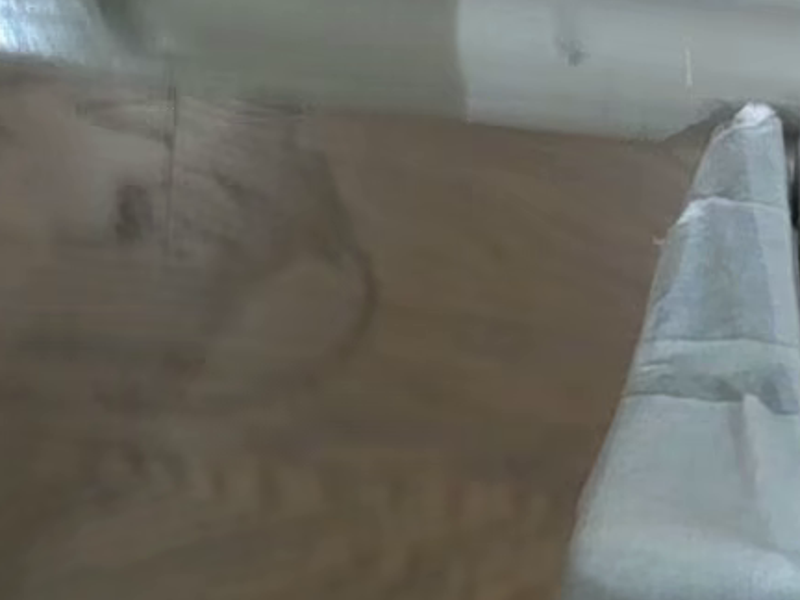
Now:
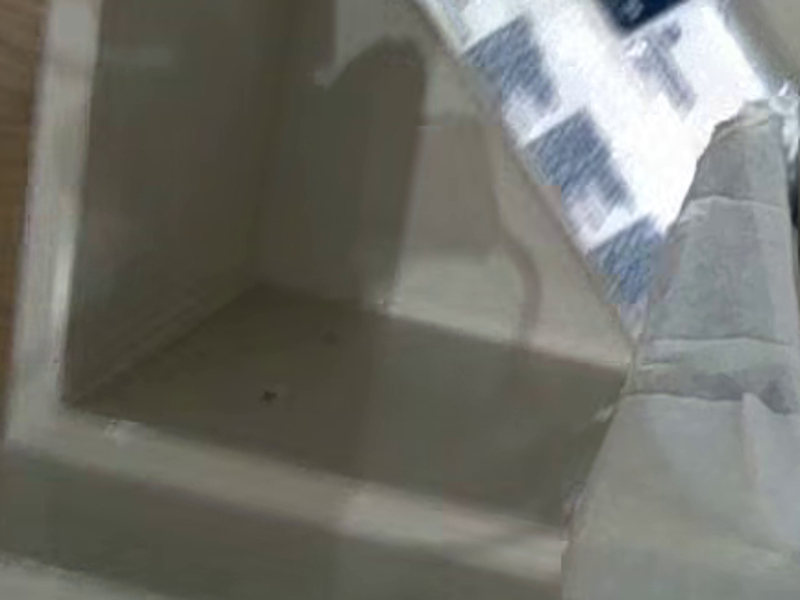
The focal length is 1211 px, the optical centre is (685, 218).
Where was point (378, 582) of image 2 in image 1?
out of view
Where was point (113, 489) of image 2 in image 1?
out of view
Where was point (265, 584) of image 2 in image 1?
out of view
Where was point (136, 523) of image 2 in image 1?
out of view
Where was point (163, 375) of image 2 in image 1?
out of view
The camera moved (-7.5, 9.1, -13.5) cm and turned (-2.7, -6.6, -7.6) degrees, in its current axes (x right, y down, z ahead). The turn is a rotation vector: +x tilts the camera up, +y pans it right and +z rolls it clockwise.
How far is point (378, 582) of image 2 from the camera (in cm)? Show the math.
In image 1: out of view, so can't triangulate
Depth ≈ 34.2 cm
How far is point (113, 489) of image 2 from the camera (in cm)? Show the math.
In image 1: out of view, so can't triangulate
Depth ≈ 35.6 cm
